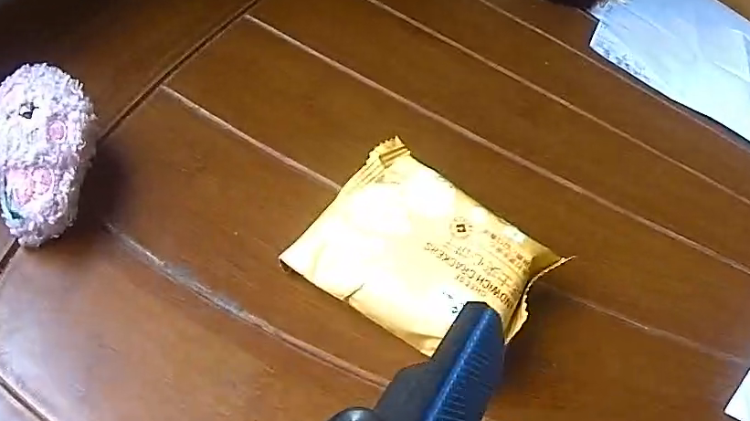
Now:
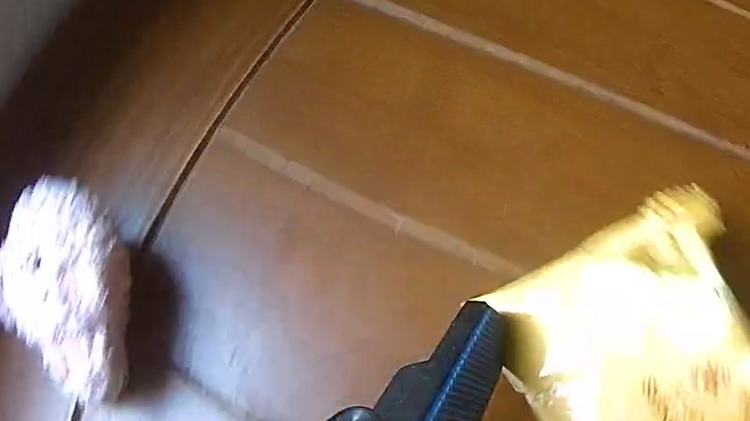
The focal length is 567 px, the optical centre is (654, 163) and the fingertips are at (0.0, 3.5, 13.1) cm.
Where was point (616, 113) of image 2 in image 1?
[433, 124]
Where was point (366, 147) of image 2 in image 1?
[266, 115]
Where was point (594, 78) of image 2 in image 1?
[419, 102]
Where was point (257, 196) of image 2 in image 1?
[186, 130]
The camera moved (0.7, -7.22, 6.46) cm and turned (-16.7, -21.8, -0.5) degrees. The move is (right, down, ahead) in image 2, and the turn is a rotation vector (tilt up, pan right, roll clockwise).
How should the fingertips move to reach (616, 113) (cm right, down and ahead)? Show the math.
Match in image 1: (433, 124)
Lens distortion: small
Corrected for the turn = (433, 124) rotated by (16.7, 21.8, 0.5) degrees = (655, -44)
Parallax in y = -44 - 113 = -157 px
Pixels from centre = -44 - 163 = -207 px
Depth = (focal length * move down - pixels from centre * move ahead) / parallax = (567 * (-7.22) - (-207) * 6.46) / (-157) = (-4093.74 - (-1337.22)) / (-157) = -2756.52 / (-157) = 17.6 cm
Right of the camera = (x - centre x) * depth / focal length = (616 - 654) * 17.6 / 567 = -1.2 cm
Down from the camera = (y - centre y) * depth / focal length = (113 - 163) * 17.6 / 567 = -1.6 cm
Offset = (right, down, depth) - fingertips = (-1.2, -1.6, 17.6) - (0.0, 3.5, 13.1) = (-1.2, -5.1, 4.5) cm
Between the fingers? no
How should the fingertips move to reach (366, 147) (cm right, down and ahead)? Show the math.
Match in image 1: (266, 115)
Lens distortion: noticeable, but triangulation still works here
Corrected for the turn = (266, 115) rotated by (16.7, 21.8, 0.5) degrees = (515, -42)
Parallax in y = -42 - 147 = -189 px
Pixels from centre = -42 - 163 = -205 px
Depth = (focal length * move down - pixels from centre * move ahead) / parallax = (567 * (-7.22) - (-205) * 6.46) / (-189) = (-4093.74 - (-1324.3)) / (-189) = -2769.44 / (-189) = 14.7 cm
Right of the camera ≈ -8.2 cm
Down from the camera ≈ -0.5 cm
Offset = (right, down, depth) - fingertips = (-8.2, -0.5, 14.7) - (0.0, 3.5, 13.1) = (-8.2, -4.0, 1.6) cm
Between the fingers? no
